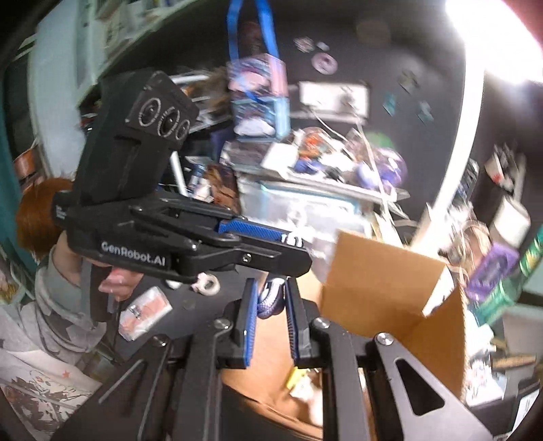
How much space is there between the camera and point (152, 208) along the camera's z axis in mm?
106

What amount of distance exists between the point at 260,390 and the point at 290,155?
360mm

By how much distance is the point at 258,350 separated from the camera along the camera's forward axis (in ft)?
0.505

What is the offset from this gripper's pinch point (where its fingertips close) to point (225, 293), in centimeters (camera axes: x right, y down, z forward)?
(-8.7, 8.4, 24.1)

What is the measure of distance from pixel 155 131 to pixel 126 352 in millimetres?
382

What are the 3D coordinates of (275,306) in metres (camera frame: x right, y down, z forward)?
(0.002, 0.043, 0.113)

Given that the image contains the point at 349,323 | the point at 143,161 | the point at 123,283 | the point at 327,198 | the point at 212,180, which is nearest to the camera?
the point at 143,161

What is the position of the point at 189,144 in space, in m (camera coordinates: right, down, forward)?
(-0.286, -0.297, 0.645)

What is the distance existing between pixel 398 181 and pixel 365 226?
97 mm

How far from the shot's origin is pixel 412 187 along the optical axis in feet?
1.378

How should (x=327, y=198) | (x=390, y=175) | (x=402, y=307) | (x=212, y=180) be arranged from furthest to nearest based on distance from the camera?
1. (x=212, y=180)
2. (x=327, y=198)
3. (x=390, y=175)
4. (x=402, y=307)

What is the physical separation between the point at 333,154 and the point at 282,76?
205 millimetres

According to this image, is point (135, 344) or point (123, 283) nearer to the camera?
point (123, 283)

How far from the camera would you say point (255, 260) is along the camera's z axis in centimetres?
11.7

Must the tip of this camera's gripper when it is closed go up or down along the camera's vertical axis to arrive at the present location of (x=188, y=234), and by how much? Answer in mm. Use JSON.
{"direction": "up", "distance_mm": 34}

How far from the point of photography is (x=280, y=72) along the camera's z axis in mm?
339

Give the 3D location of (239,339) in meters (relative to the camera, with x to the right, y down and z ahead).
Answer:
(-0.012, 0.042, 0.071)

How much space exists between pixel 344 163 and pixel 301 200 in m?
0.118

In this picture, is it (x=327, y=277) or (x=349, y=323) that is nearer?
(x=327, y=277)

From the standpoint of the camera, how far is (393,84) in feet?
1.013

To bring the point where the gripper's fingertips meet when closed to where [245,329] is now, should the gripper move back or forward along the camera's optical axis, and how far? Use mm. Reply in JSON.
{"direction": "back", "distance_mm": 54}

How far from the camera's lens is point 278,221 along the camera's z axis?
382 millimetres

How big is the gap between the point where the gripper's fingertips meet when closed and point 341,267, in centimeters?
12.0

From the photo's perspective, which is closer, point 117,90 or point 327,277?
point 117,90

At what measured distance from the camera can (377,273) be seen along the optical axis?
20.1cm

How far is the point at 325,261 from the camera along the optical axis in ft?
1.156
